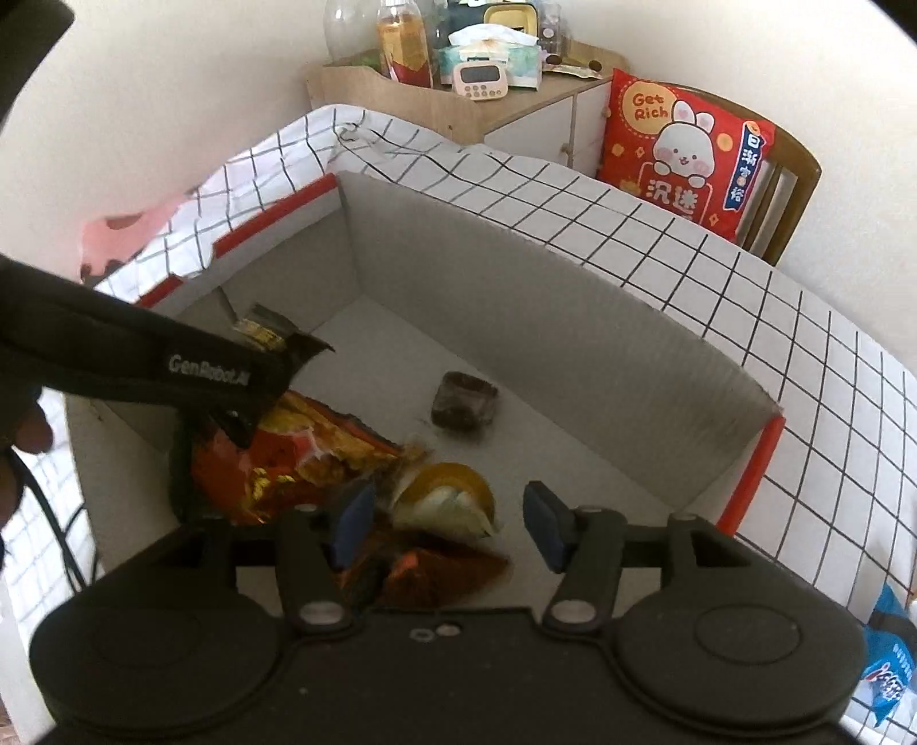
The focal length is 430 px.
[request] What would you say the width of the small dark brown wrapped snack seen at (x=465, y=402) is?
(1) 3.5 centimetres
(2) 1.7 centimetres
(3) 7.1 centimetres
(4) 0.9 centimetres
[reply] 1
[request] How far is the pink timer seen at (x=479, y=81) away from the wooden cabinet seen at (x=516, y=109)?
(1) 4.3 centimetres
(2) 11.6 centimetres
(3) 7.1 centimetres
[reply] 3
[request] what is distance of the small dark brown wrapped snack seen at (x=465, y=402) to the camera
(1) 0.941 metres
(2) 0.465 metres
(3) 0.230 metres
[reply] 3
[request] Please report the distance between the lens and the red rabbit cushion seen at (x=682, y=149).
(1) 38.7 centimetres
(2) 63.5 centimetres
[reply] 2
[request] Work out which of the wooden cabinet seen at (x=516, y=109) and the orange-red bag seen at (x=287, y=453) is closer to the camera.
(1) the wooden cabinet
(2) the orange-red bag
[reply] 2
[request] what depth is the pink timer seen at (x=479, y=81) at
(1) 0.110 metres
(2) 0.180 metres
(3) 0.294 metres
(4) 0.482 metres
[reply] 4
